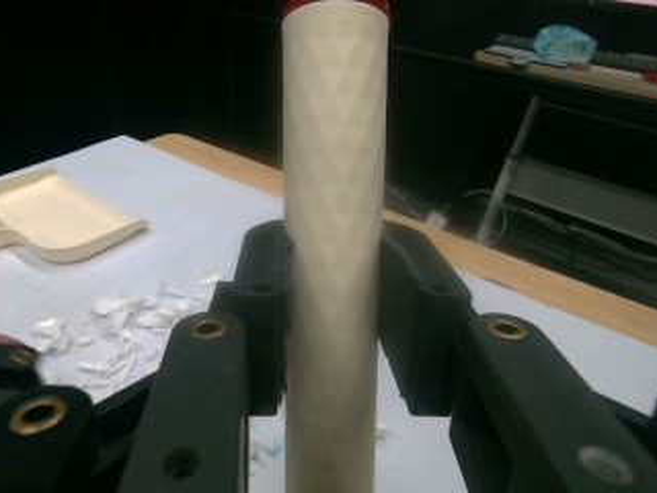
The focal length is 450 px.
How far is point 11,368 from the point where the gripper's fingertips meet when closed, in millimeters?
95

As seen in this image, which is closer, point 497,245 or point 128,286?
point 128,286

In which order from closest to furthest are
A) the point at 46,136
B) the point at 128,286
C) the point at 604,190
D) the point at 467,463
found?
the point at 467,463
the point at 128,286
the point at 46,136
the point at 604,190

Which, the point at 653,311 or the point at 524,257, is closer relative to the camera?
the point at 653,311

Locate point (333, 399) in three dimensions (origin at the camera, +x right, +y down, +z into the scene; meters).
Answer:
(0.001, 0.033, 0.096)

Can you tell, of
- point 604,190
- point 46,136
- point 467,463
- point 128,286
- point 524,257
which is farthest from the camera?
point 524,257

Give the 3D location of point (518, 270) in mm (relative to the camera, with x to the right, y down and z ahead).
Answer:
(205, 26, 500)

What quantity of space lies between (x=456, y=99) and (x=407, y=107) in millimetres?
202

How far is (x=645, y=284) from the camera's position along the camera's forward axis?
5.314 ft

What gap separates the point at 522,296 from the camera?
17.28 inches

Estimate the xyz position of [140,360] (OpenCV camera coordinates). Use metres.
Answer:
(-0.137, 0.083, 0.315)

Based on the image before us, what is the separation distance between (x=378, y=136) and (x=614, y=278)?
6.051 feet

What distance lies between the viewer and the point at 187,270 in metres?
0.407

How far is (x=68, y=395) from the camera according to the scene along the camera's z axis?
6.0 cm

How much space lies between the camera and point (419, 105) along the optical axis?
5.782ft

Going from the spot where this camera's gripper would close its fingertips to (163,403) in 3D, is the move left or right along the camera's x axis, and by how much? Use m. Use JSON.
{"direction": "left", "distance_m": 0.021}

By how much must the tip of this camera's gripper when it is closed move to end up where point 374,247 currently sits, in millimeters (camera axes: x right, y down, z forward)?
(9, -6, -17)

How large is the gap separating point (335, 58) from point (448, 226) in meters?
1.821

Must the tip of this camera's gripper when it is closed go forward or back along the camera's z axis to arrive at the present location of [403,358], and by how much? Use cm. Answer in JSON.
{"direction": "back", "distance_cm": 2.9}

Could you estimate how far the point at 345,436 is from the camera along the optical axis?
0.097 m

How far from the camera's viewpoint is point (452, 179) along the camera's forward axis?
5.883 feet

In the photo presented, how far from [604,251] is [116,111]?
1.715 metres

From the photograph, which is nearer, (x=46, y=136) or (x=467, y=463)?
(x=467, y=463)

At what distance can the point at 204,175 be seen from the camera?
570 mm

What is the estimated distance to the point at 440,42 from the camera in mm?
1216

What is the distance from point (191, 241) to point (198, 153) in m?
0.256

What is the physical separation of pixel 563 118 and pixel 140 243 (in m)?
1.456
